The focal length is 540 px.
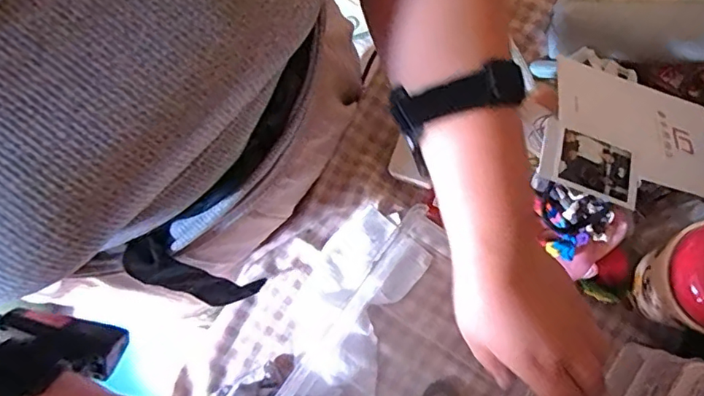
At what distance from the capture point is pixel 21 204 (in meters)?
0.23

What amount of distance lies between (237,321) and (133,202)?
28.6 centimetres

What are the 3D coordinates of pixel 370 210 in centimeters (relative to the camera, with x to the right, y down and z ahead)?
(2.1, 1.1, 50.7)

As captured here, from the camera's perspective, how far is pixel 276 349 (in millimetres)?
519

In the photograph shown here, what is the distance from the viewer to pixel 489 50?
0.976ft

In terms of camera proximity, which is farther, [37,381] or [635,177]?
[635,177]

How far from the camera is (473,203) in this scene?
317 millimetres

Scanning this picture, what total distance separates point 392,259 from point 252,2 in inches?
12.14

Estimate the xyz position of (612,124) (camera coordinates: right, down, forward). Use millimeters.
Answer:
(219, -62, 421)

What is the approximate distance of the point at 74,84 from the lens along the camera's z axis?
0.21 metres

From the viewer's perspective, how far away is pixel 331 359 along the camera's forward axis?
492 mm

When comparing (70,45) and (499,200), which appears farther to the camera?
(499,200)

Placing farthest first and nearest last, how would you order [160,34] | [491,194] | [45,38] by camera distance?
[491,194] > [160,34] > [45,38]

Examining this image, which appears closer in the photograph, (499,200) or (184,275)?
(499,200)

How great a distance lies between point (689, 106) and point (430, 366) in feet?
1.12

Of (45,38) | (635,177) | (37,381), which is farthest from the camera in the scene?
(635,177)

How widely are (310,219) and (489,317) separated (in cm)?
23.1

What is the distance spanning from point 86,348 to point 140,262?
0.256 ft

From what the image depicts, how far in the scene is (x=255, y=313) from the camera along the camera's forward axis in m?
0.53

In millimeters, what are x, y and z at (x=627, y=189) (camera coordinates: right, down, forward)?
(216, -7, 393)

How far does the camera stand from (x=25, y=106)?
0.21 metres

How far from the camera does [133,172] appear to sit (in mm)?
248

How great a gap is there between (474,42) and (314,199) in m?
0.26
